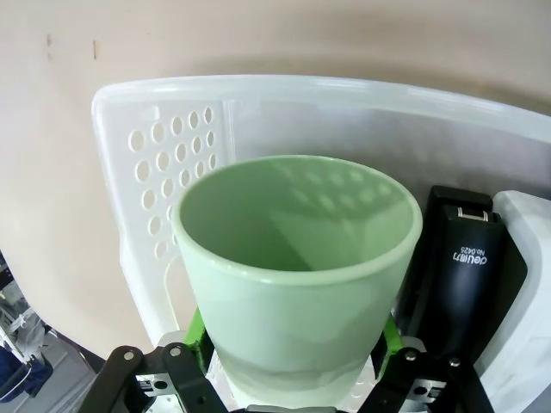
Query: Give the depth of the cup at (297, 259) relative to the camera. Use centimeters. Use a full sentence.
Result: The cup at (297, 259) has a depth from the camera of 13.8 centimeters.
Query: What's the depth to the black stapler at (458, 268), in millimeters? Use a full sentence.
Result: From where the picture was taken, the black stapler at (458, 268) is about 111 millimeters away.
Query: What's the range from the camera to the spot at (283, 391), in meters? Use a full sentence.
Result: In this image, the depth of the spot at (283, 391) is roughly 0.100 meters.
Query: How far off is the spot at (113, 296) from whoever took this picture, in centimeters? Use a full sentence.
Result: The depth of the spot at (113, 296) is 28.5 centimeters.
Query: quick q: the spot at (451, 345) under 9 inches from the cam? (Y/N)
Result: Y
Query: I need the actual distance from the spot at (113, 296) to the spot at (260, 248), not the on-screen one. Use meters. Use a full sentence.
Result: A straight line from the spot at (113, 296) to the spot at (260, 248) would be 0.234 meters long.
